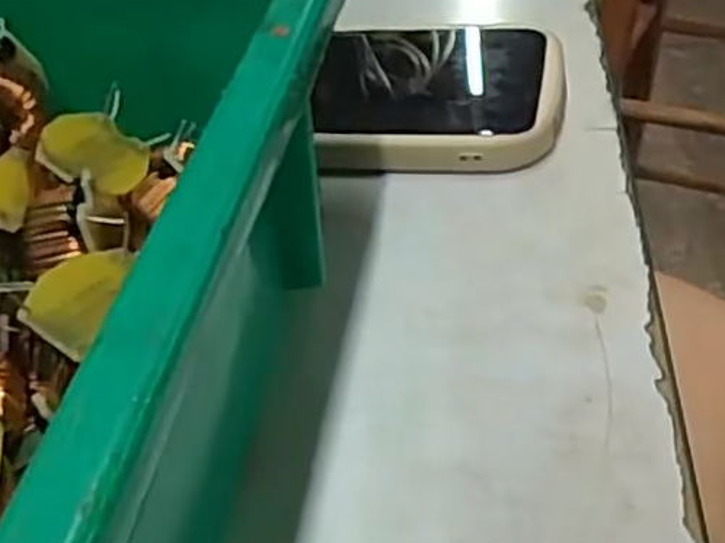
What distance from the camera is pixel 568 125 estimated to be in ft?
0.985

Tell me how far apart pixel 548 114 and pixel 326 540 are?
0.159 m

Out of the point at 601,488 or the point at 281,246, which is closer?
the point at 601,488

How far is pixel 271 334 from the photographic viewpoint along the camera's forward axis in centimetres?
23.1

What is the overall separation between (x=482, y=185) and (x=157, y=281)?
15.7 centimetres

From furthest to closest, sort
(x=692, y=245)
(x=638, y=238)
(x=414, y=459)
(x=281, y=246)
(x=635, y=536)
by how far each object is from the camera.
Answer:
(x=692, y=245) → (x=638, y=238) → (x=281, y=246) → (x=414, y=459) → (x=635, y=536)

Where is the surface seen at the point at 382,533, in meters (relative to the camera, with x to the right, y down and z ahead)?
(0.004, 0.056, 0.196)

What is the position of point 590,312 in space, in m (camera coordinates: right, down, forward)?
(0.060, 0.011, 0.237)

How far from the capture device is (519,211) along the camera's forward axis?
27.2cm

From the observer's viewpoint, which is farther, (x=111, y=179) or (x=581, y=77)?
(x=581, y=77)

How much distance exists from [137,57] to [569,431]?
160 mm

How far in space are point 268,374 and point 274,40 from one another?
0.078 metres

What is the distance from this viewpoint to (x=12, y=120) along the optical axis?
0.259 m

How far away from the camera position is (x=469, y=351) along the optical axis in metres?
0.233

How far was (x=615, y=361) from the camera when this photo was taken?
222mm

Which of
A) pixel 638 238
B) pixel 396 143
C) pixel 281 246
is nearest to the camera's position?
pixel 281 246

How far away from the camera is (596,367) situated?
0.726 feet

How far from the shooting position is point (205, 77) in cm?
26.7

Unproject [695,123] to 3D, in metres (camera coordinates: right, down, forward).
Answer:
(0.331, -0.148, 0.895)

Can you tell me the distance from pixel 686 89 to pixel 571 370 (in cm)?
169.1

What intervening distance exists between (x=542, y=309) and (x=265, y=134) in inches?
3.77

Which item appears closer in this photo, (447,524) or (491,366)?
(447,524)

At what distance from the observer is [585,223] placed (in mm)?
264
